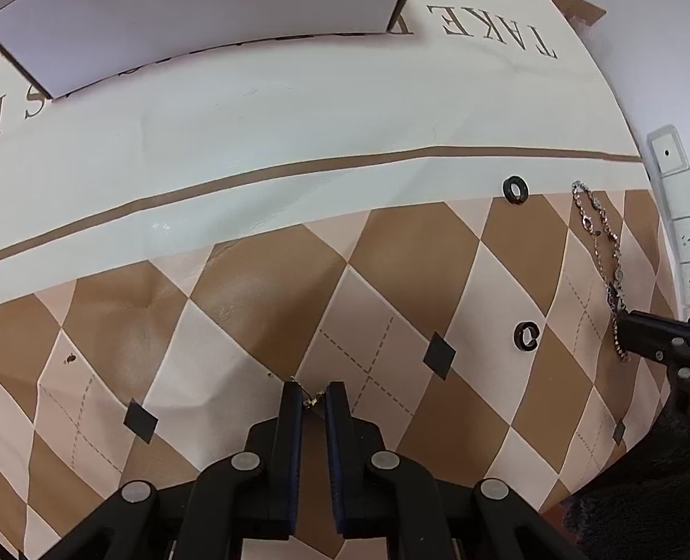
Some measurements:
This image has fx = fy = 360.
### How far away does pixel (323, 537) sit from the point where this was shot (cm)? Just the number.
11.9

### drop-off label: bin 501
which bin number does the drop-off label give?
the label says bin 501.

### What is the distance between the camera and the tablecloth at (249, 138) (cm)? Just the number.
13.1

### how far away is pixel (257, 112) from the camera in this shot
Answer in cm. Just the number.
13.2

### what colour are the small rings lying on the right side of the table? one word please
black

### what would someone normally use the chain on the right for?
it's normally worn as jewellery, like a bracelet or necklace.

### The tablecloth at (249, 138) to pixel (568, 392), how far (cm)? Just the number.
18.9

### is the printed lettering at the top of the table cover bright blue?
no, the lettering is brown, not bright blue.

